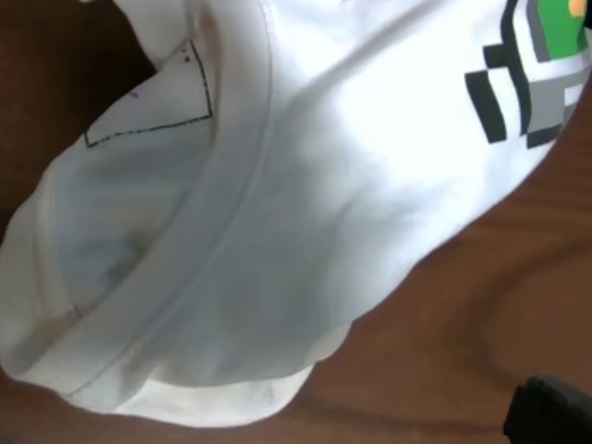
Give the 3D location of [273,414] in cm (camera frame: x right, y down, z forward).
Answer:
(-0.8, 6.2, 18.1)

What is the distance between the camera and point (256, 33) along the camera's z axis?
0.548ft

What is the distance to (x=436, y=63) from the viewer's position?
7.14 inches

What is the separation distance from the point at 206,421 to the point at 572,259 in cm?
18.5

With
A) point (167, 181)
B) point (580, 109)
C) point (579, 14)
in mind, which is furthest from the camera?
point (580, 109)

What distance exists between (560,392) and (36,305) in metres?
0.126

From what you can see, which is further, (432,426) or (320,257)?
(432,426)

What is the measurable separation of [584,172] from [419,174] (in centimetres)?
14.0

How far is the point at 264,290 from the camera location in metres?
0.152

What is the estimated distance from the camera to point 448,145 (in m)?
0.181

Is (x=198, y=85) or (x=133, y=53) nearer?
(x=198, y=85)

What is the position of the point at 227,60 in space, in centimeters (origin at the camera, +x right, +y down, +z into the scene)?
(-2.1, -4.9, 16.6)

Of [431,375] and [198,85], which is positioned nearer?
[198,85]

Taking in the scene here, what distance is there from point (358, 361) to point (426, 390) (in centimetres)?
3.2

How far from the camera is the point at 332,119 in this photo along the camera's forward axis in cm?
16.9

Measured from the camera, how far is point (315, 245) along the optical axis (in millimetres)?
160

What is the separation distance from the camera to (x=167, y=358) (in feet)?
0.480

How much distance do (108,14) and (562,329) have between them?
23.0 cm

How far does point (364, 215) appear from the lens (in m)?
0.168

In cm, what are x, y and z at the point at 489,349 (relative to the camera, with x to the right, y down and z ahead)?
(7.9, 5.3, 23.6)

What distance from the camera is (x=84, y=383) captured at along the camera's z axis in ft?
0.483

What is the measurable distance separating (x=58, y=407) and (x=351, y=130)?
126mm

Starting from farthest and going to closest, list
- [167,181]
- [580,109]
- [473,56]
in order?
1. [580,109]
2. [473,56]
3. [167,181]
